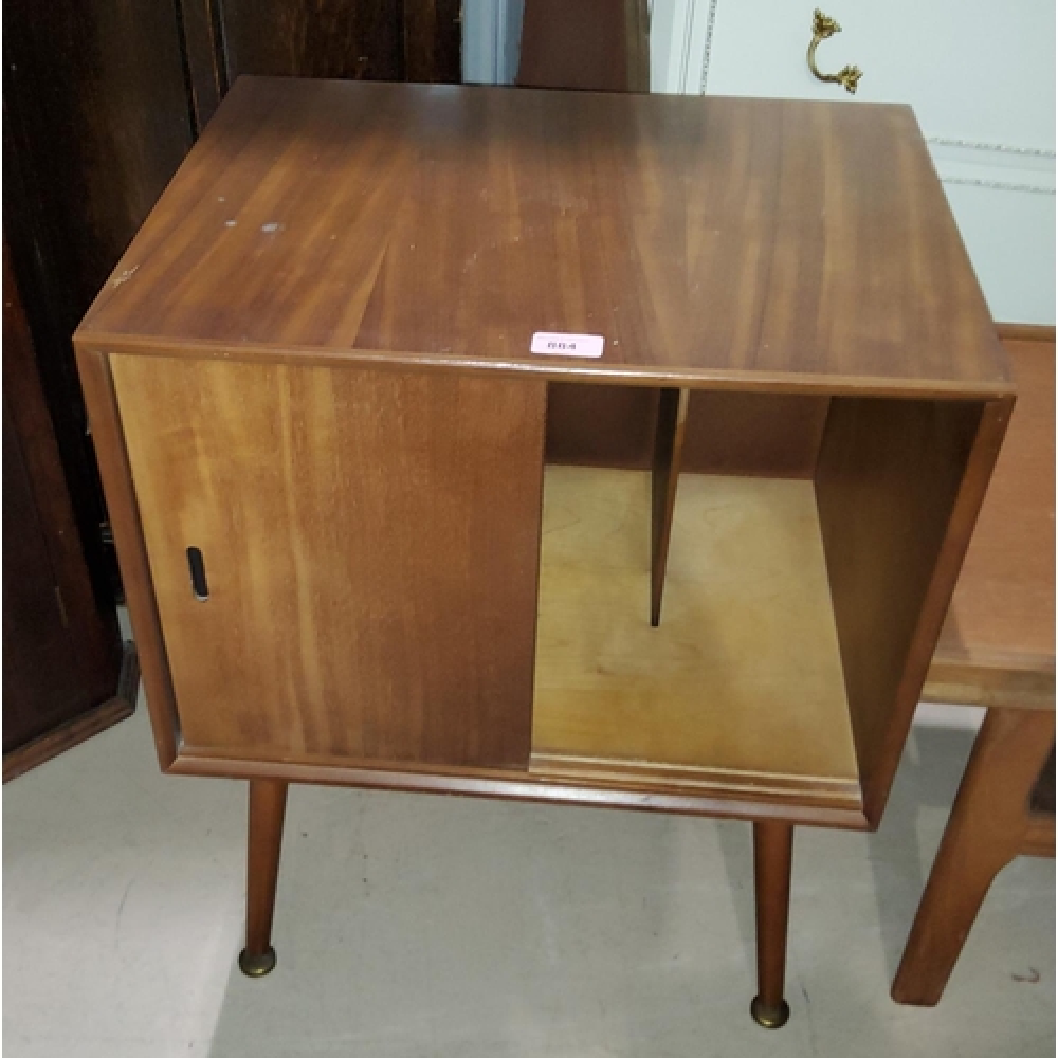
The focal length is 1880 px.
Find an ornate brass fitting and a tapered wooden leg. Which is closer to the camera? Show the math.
Ornate brass fitting: pixel (822, 34), depth ~ 172.9 cm
Tapered wooden leg: pixel (974, 847), depth ~ 141.2 cm
Compare the depths: 141.2 < 172.9
Closer: tapered wooden leg
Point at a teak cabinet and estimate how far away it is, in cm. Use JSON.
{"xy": [445, 504], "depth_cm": 112.9}
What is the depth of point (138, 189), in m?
1.54
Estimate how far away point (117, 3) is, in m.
1.44
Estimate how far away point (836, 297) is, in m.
1.12
